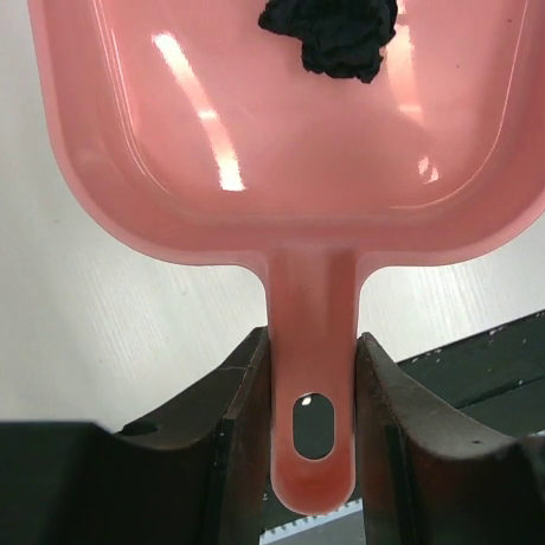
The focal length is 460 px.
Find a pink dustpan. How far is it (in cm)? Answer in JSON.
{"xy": [212, 153], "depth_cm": 14.6}
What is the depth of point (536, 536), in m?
0.03
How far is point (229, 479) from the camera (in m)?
0.07
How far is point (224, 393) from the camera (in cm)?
9.3
